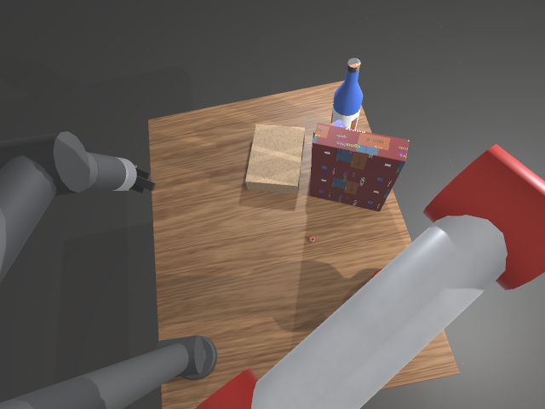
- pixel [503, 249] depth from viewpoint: 32.3 cm
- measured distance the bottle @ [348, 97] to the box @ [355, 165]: 20.7 cm
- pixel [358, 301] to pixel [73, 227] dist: 178.3 cm
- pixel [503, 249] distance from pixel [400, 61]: 197.7 cm
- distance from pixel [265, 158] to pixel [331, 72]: 122.4 cm
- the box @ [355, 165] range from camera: 82.5 cm
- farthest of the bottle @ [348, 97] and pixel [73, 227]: pixel [73, 227]
